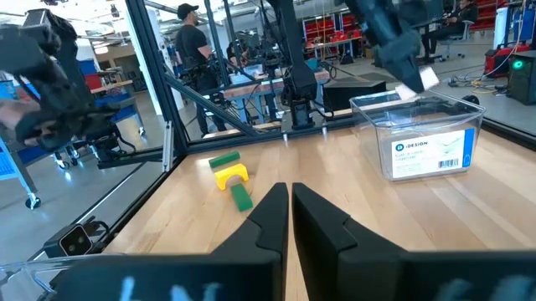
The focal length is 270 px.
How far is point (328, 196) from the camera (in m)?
0.435
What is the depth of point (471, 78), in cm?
383.8
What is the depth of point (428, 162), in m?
0.406
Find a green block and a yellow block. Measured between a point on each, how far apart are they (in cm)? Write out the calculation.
Green block: pixel (243, 200), depth ≈ 46.2 cm
Yellow block: pixel (237, 170), depth ≈ 54.3 cm
Gap across the image ≈ 4.9 cm
Depth gap = 54.3 - 46.2 = 8.1 cm
Total distance = √(gap across the image² + depth gap²) = √(4.9² + 8.1²) = 9.5 cm
